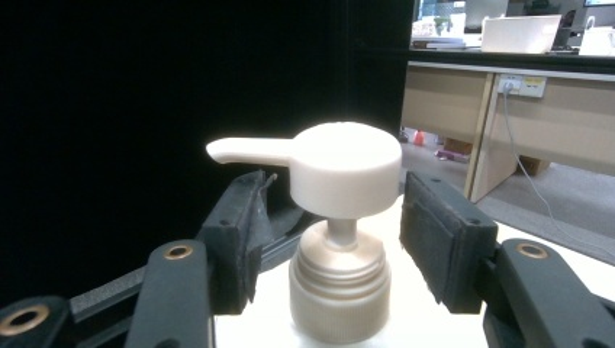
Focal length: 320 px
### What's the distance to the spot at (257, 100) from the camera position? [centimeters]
121.0

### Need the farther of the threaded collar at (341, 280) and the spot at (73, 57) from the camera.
spot at (73, 57)

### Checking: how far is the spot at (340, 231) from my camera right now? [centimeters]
9.6

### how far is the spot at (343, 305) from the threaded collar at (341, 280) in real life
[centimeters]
0.8

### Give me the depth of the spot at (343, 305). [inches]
3.7

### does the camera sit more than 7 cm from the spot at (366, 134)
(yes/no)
yes

